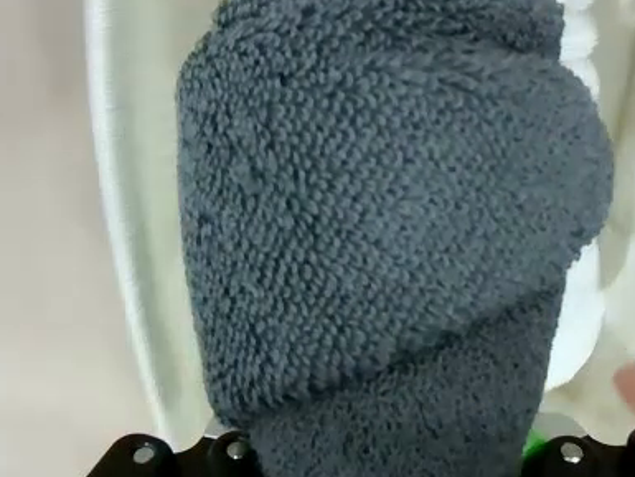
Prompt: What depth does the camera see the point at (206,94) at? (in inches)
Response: 3.4 inches.

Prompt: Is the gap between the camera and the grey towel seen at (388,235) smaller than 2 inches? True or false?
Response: False.

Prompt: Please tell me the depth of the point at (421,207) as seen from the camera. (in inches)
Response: 3.2 inches.

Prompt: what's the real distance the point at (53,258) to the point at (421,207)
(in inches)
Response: 12.2 inches.

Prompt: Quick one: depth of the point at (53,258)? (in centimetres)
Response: 33.9 centimetres.

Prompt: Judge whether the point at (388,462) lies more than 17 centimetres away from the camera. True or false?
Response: False.

